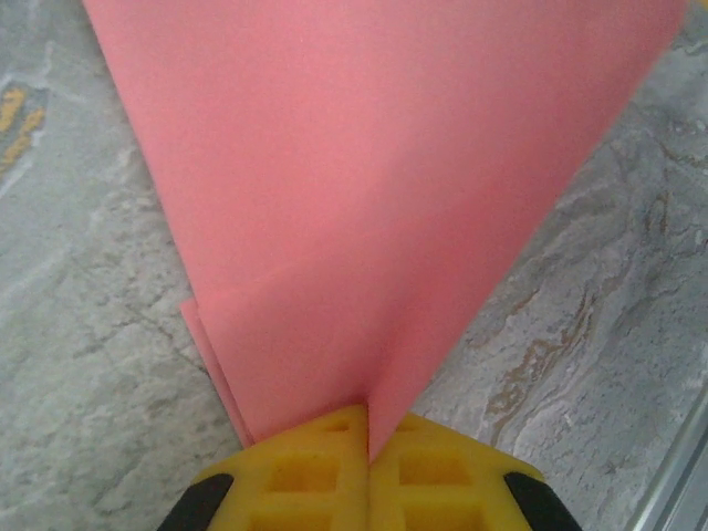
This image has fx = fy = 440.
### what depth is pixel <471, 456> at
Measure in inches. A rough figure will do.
3 inches

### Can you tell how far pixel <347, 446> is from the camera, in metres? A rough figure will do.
0.07 metres

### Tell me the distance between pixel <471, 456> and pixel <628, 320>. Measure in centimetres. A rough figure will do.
11 centimetres

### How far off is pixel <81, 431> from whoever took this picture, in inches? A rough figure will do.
3 inches

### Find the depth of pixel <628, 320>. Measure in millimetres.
144 millimetres

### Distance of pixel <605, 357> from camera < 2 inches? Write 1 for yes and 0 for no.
0

